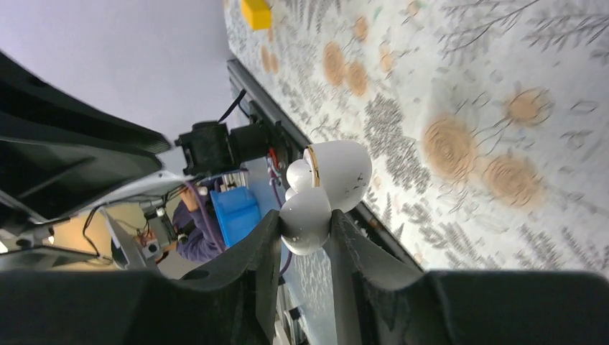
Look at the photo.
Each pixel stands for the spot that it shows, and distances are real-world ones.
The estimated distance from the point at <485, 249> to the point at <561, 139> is 81 mm.
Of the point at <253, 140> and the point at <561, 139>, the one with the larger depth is the point at <253, 140>.
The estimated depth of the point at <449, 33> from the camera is 168 mm.
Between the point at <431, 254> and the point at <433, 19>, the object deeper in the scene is the point at <431, 254>.
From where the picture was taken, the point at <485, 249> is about 187 mm away.
